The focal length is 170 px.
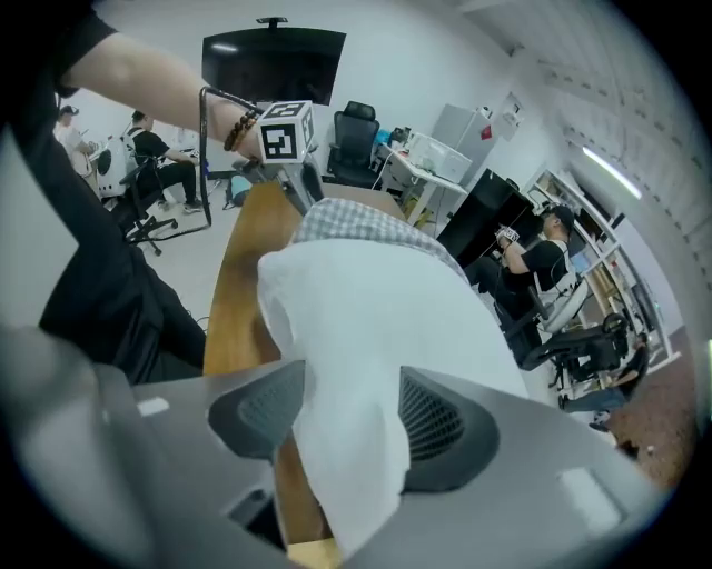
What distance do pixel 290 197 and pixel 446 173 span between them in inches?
55.83

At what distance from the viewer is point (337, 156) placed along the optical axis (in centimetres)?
156.5

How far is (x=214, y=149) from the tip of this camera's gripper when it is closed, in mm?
2497

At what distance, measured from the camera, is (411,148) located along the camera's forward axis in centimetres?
113.9

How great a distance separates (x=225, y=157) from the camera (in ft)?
4.705

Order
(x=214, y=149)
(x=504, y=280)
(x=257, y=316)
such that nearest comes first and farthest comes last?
1. (x=257, y=316)
2. (x=504, y=280)
3. (x=214, y=149)

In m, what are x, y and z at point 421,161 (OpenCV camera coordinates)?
(0.538, -0.932, 1.137)

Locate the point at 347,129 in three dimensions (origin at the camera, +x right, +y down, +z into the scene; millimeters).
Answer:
(-51, -1503, 1380)

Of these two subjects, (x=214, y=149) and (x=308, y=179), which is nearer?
(x=308, y=179)

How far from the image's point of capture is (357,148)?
1.533 meters

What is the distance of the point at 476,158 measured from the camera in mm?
1385

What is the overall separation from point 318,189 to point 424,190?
133.0cm

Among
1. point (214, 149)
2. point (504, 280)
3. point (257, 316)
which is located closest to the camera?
point (257, 316)

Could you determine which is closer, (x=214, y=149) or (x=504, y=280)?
(x=504, y=280)

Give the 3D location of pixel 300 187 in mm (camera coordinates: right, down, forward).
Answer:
(-91, -163, 274)

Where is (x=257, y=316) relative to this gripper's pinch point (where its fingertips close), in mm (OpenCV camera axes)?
(-172, 16, 188)

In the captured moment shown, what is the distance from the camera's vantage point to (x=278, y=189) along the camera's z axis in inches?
21.92

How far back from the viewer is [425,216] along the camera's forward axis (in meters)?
1.616

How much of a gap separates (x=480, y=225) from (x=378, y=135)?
1359 mm

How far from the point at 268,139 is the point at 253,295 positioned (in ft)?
0.909

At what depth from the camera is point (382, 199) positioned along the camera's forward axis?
0.677m

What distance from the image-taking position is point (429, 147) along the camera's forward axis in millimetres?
1073

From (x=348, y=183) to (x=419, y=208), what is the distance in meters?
0.699

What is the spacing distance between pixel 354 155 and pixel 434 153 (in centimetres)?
86.9

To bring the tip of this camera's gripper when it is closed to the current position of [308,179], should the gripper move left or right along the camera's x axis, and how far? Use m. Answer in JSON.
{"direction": "left", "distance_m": 0.084}
